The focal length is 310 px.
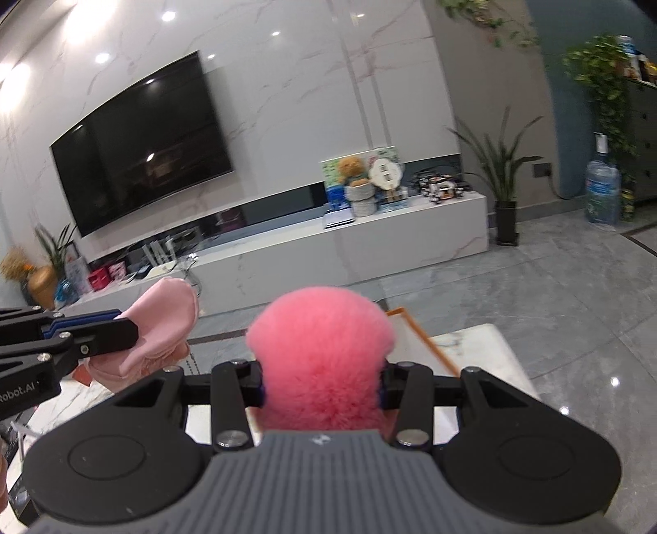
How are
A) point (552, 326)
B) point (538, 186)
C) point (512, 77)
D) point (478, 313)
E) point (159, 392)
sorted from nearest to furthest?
point (159, 392) < point (552, 326) < point (478, 313) < point (512, 77) < point (538, 186)

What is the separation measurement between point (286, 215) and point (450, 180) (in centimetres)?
91.3

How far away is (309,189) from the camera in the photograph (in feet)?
5.37

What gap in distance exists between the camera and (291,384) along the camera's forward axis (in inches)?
3.63

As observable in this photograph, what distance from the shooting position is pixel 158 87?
48.11 inches

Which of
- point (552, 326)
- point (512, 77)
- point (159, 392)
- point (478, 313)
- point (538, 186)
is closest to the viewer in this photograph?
point (159, 392)

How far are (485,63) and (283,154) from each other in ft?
4.23

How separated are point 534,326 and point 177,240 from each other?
1859 millimetres

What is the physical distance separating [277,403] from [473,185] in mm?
1824

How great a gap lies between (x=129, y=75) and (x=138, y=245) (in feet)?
3.63

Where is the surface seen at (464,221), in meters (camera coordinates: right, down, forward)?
(0.699, -0.277, 1.412)

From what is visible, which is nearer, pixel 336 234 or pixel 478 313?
pixel 478 313

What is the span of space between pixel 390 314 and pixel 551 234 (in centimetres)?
164.6

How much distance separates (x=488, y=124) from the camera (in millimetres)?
1424

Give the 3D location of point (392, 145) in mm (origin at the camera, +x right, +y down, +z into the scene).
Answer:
(360, -696, 1501)

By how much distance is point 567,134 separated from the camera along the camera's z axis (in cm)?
138.3

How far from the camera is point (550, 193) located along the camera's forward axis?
159.5cm

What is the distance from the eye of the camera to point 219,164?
56.74 inches

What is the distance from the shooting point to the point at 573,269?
1.11 meters

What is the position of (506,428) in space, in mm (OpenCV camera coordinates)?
(45, 37, 59)

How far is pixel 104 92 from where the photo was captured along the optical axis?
1264 millimetres

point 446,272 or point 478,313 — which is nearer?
point 478,313

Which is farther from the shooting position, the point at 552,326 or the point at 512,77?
the point at 512,77
